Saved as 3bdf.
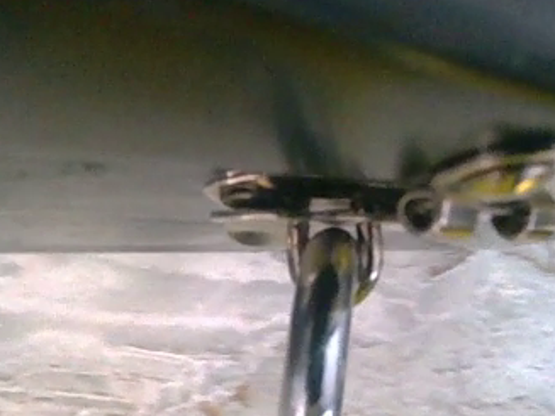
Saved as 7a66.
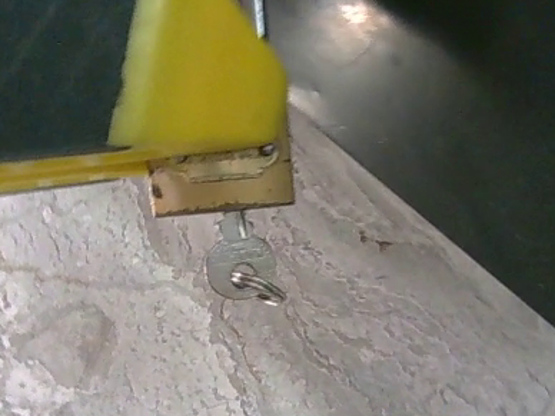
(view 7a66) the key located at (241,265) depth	12.6 centimetres.
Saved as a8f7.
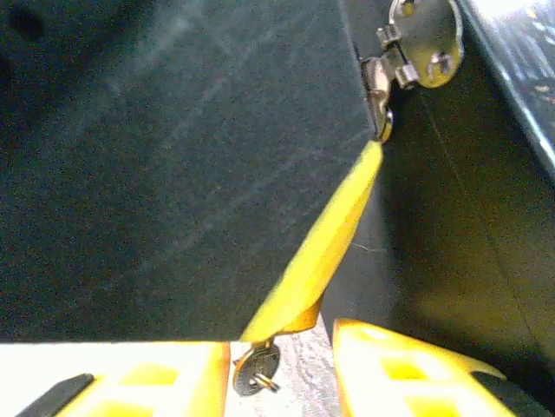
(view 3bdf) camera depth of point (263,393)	13.3 centimetres.
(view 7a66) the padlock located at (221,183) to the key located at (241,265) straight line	2.2 centimetres.
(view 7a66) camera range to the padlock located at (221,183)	11.4 centimetres.
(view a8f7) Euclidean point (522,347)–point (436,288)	2.0 centimetres.
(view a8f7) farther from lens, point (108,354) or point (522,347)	Point (108,354).
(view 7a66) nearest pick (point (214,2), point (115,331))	Point (214,2).
